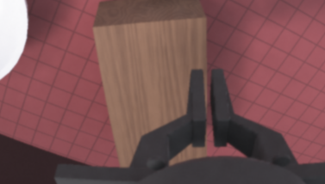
> Depth estimate for the block near 149,65, please.
[a] 0.16 meters
[b] 0.04 meters
[c] 0.08 meters
[d] 0.02 meters
[a] 0.16 meters
> does pixel 9,146 sit closer to the lens than pixel 109,127 does
[a] No
[b] Yes
[a] No
> Depth of pixel 5,56 from the viewer?
[a] 0.16 meters
[b] 0.10 meters
[a] 0.16 meters
> How far back from the lens is pixel 118,43?
[a] 0.27 meters
[b] 0.48 meters
[c] 0.08 meters
[d] 0.15 meters
[d] 0.15 meters
> What's the straight distance from pixel 109,127 over to the block near 149,65?
[a] 0.07 meters
[b] 0.04 meters
[c] 0.01 meters
[d] 0.02 meters
[a] 0.07 meters
